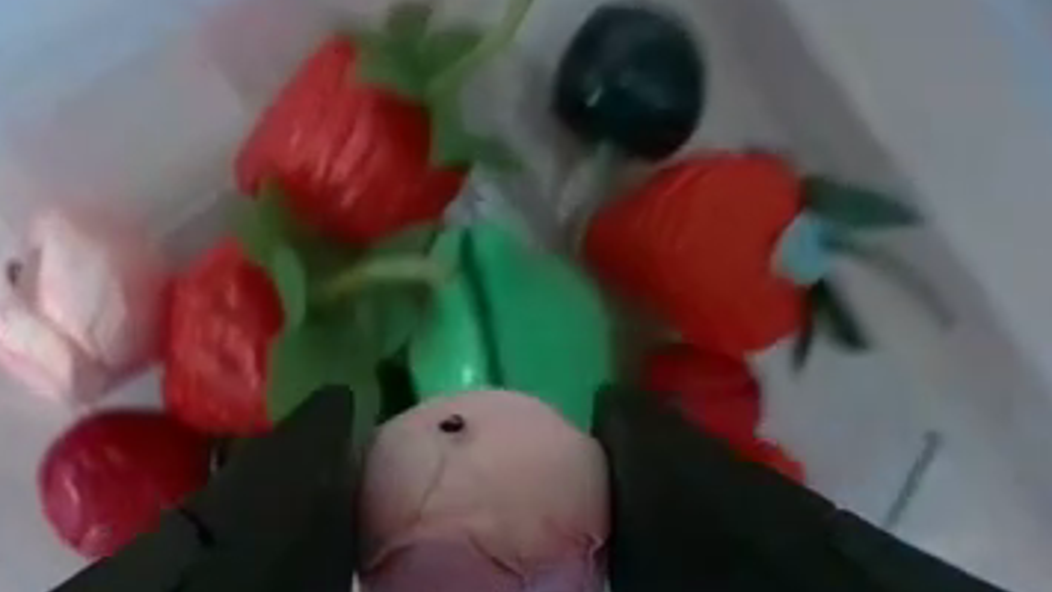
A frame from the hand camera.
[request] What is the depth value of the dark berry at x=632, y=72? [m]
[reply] Estimated at 0.144 meters.
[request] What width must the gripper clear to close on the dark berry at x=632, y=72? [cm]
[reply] 2.2 centimeters wide.
